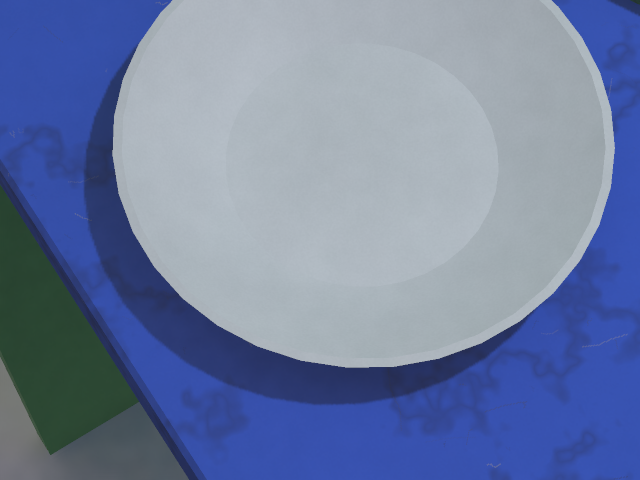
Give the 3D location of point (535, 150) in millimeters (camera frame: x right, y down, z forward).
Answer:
(72, -30, 569)

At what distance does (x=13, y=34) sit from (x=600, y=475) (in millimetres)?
251

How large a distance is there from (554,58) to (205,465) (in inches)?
7.00

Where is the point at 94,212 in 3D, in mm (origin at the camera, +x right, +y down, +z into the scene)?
(-75, -9, 570)

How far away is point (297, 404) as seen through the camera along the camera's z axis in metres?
0.542

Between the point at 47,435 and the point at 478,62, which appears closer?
the point at 478,62

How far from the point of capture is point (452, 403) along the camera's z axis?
1.780 ft

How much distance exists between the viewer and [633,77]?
0.591 meters

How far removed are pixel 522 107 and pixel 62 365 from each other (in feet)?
2.253

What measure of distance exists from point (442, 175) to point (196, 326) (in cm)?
9.6

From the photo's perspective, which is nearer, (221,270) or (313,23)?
(221,270)

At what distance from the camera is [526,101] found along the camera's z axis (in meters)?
0.576

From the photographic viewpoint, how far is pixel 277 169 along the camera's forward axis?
572mm

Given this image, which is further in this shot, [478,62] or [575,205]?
[478,62]

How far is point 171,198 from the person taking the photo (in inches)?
21.87

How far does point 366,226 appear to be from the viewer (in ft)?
1.849

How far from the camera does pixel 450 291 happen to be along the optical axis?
0.548 meters
